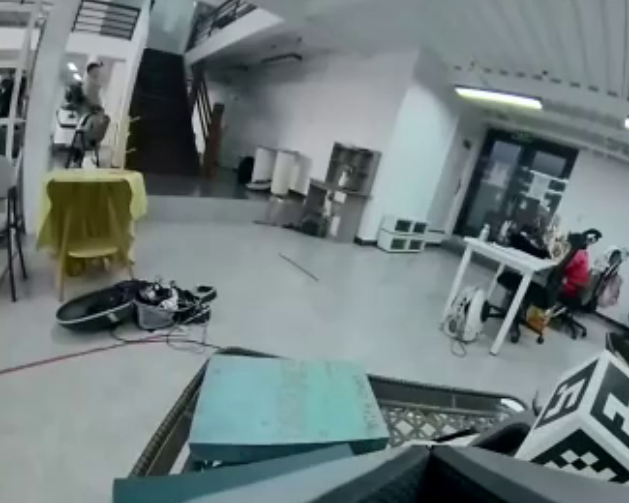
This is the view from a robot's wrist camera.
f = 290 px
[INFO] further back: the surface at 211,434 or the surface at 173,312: surface at 173,312
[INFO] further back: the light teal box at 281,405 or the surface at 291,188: surface at 291,188
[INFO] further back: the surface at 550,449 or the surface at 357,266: surface at 357,266
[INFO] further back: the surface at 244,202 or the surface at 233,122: surface at 233,122
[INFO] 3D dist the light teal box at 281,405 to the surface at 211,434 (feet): 0.3
